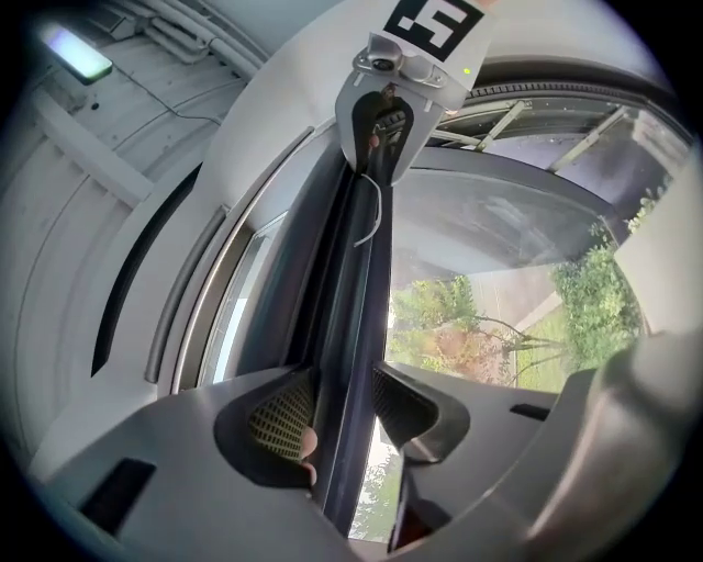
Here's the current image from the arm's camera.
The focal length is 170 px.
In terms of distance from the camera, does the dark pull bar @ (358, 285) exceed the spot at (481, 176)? no
